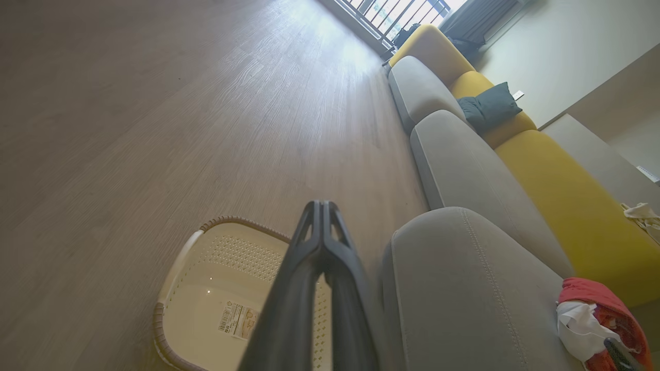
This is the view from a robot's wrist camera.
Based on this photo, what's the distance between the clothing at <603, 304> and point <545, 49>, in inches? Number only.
102.8

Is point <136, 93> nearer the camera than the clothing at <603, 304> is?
no

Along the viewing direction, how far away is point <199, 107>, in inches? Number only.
29.9

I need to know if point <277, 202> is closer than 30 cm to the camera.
no

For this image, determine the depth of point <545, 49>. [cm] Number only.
215.6

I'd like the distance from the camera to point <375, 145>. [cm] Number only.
138.8

